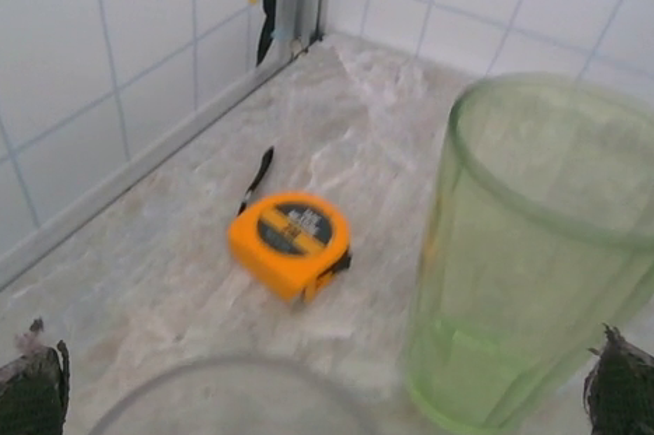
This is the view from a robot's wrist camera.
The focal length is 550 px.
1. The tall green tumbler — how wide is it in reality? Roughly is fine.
roughly 7cm
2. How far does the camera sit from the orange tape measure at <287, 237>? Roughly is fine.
roughly 29cm
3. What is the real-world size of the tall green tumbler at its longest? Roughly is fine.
roughly 14cm
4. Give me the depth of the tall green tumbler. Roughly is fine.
roughly 20cm
